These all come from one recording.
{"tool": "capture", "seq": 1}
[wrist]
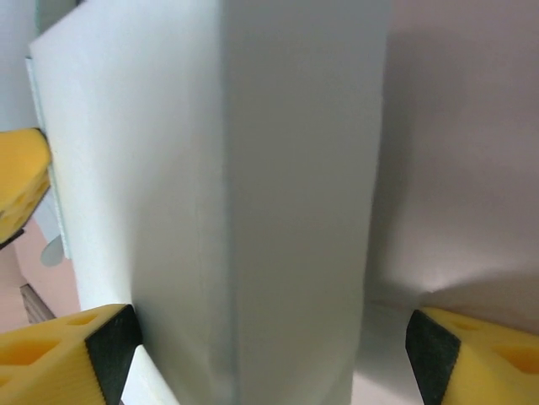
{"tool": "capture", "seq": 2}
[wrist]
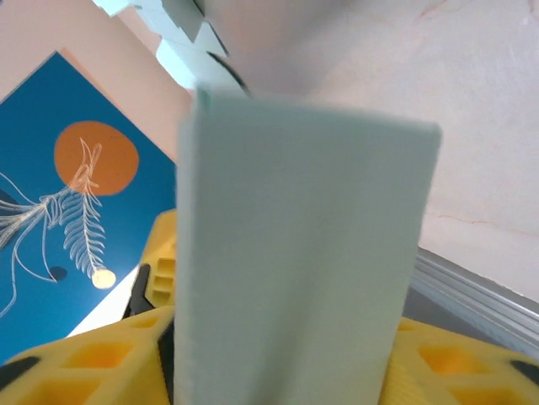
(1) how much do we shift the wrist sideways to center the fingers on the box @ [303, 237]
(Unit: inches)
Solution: Estimate: 0.2 in right.
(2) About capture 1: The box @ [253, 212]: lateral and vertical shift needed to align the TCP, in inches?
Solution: The move is 0.1 in left and 1.8 in up.
